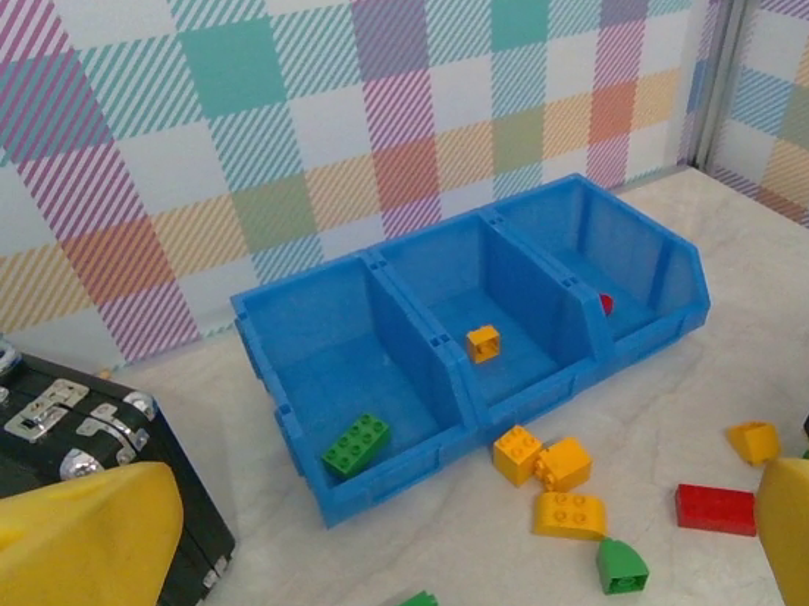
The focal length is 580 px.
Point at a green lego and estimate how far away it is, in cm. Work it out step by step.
Location: (363, 440)
Opposite edges: (333, 471), (383, 422)
Apparent size = √((383 - 333)² + (471 - 422)²) = 70 px
Actual size ≈ 6.6 cm
Distance from the camera = focal length · actual size / apparent size = 580 · 6.6 / 70 = 54.7 cm
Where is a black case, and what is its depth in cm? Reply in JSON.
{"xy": [69, 423], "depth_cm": 34.2}
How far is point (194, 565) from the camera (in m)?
0.43
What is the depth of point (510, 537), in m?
0.50
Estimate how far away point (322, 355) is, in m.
0.67
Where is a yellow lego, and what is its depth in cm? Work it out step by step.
Location: (573, 515)
Opposite edges: (534, 512), (604, 519)
Apparent size = √((604 - 534)² + (519 - 512)²) = 70 px
Actual size ≈ 6.0 cm
Distance from the camera = focal length · actual size / apparent size = 580 · 6.0 / 70 = 49.7 cm
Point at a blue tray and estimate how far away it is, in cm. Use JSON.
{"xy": [357, 335], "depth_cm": 68.4}
